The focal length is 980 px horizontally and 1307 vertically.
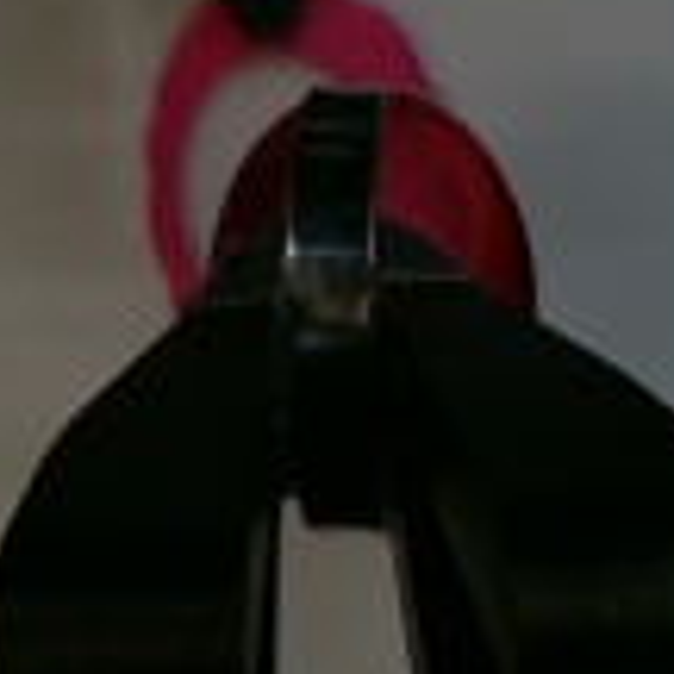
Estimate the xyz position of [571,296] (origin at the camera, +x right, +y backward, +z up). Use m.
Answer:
(0.058, -0.249, 0.008)

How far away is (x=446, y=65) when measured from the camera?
0.244 m

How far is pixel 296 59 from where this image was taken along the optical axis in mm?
245

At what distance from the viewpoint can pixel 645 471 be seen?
81 mm

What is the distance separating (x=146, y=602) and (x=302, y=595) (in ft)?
0.613

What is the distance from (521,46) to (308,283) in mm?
148

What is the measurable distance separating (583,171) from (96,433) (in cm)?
18.2

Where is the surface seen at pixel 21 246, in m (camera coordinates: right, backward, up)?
(-0.083, -0.252, 0.018)

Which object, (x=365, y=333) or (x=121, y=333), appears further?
(x=121, y=333)

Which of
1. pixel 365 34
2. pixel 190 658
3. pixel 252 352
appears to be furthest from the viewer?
pixel 365 34

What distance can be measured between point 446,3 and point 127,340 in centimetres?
10.4

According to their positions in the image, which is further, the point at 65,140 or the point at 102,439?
the point at 65,140

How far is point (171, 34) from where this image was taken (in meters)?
0.246

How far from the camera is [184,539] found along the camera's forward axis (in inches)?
2.97

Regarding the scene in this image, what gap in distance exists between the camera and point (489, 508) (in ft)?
0.264

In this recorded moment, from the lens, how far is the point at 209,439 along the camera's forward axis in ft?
0.288

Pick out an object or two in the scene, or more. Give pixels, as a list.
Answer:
- ring (202, 152)

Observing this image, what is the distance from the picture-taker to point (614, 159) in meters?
0.246
